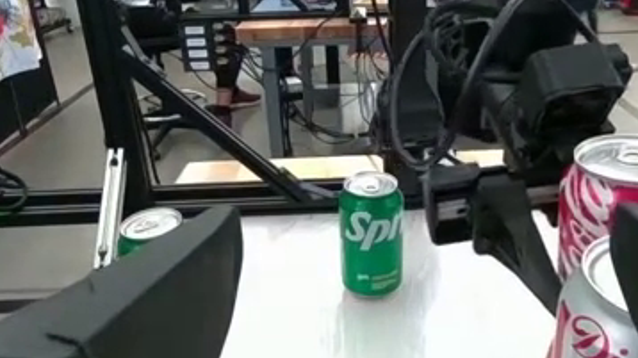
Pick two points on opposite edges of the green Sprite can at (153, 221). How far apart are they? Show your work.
True span ≈ 5.7 cm
Endpoints: (118, 242), (173, 210)
Span in the image = √((173 - 118)² + (242 - 210)²) = 64 px
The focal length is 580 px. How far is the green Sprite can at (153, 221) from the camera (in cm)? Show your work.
Distance = focal length · true span / span in the image = 580 · 5.7 / 64 = 51.7 cm
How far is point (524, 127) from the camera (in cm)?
35.2
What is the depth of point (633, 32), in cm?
529.3
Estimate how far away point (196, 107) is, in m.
0.777
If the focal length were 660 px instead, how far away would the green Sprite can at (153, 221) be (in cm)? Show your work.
Distance = focal length · true span / span in the image = 660 · 5.7 / 64 = 58.8 cm
